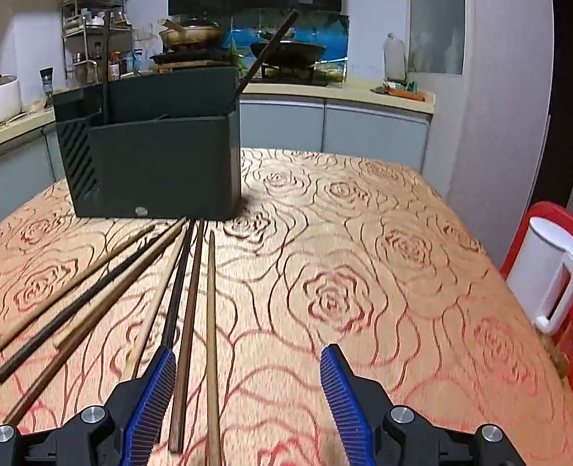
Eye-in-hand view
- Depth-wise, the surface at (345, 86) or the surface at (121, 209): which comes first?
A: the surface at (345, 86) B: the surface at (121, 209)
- B
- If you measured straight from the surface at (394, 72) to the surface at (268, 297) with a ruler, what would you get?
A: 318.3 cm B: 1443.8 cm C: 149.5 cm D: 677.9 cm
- C
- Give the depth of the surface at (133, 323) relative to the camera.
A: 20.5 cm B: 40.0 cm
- A
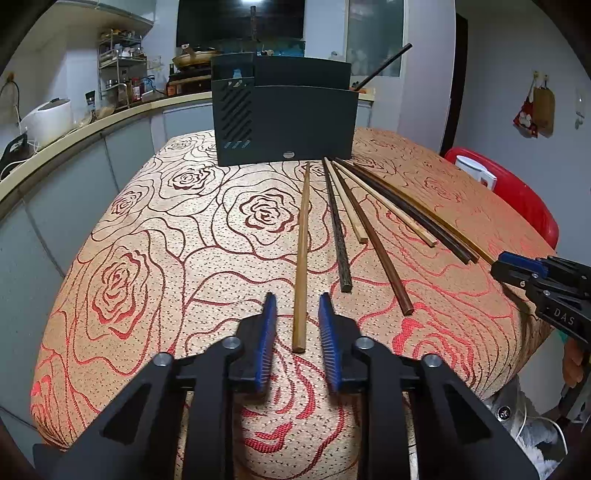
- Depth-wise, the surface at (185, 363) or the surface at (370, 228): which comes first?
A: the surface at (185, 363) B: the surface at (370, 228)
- A
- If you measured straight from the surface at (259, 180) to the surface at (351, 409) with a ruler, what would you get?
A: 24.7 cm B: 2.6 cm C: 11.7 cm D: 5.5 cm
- A
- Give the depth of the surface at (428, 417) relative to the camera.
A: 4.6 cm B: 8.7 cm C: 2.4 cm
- A
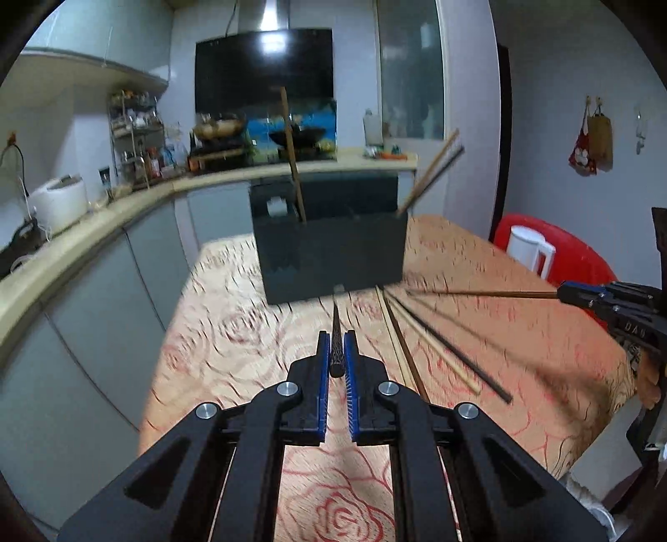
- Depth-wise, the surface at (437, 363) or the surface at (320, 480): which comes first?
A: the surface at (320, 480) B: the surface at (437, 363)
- A
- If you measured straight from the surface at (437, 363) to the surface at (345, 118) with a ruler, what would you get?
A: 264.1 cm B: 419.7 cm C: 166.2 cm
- C
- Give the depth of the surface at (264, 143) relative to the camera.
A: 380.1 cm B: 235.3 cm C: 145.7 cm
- C
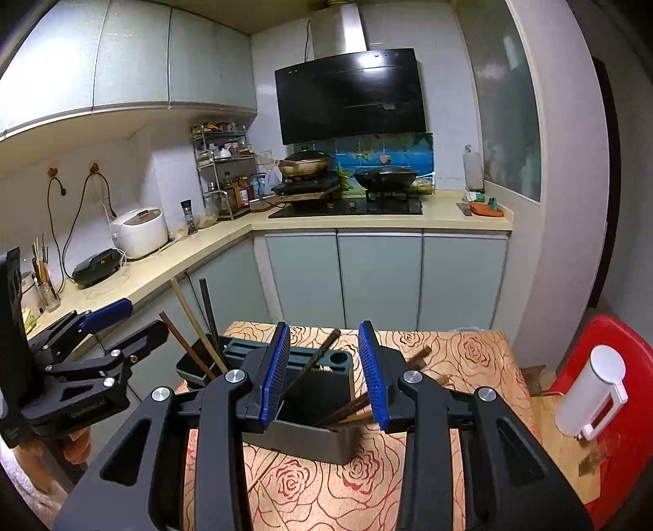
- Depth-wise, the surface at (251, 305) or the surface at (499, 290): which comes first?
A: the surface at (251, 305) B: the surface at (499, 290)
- B
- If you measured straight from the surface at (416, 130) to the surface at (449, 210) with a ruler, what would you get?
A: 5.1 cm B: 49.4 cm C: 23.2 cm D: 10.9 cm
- B
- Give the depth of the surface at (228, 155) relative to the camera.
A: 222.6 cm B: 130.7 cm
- B
